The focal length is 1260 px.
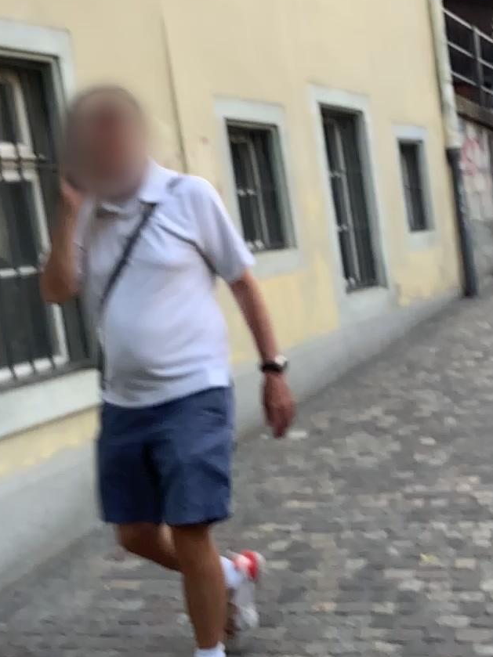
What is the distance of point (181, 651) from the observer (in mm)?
3913

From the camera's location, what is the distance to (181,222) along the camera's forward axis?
3366mm

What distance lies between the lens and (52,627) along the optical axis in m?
4.25

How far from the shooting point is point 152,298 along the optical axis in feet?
11.2

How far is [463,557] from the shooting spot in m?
4.40

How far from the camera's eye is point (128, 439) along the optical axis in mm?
3427

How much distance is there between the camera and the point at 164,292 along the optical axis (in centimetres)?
342

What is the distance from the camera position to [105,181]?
342 centimetres
